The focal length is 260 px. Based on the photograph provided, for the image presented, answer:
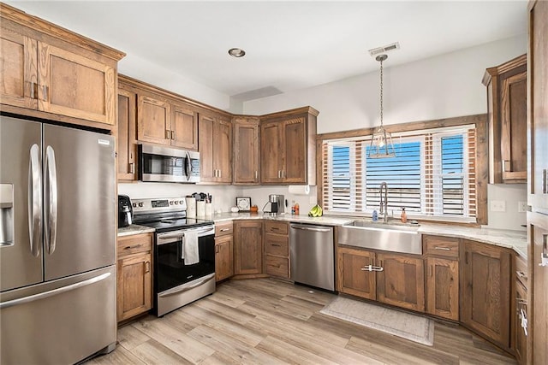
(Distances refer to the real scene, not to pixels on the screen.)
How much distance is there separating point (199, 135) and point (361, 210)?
252cm

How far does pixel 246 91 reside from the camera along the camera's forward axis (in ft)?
13.9

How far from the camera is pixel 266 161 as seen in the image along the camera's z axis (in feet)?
13.4

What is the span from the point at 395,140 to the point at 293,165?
141cm

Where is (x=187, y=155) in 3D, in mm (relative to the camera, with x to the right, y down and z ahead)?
(-1121, -357, 3359)

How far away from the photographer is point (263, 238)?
3.74 meters

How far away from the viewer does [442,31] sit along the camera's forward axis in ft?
8.42

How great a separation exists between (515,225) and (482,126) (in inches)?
42.3

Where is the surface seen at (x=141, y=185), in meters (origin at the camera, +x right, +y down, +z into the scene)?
(-1.63, 0.04, 3.18)

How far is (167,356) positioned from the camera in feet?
6.78

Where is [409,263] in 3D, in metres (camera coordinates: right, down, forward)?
(1.42, 0.85, 2.70)

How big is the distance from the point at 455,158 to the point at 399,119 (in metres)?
0.80

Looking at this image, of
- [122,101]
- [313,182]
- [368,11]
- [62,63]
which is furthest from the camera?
[313,182]

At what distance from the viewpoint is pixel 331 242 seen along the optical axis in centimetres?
318

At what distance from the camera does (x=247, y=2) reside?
7.07 ft

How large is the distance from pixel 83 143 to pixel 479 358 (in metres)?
3.50

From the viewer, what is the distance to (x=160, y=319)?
2.63 metres

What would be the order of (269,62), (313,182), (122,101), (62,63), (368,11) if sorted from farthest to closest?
(313,182) > (269,62) > (122,101) > (368,11) > (62,63)

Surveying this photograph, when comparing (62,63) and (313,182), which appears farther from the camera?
(313,182)

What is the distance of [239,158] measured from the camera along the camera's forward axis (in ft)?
13.4

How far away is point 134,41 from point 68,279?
7.81 ft

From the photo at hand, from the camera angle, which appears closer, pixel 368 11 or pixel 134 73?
pixel 368 11

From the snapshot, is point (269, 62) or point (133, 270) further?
point (269, 62)
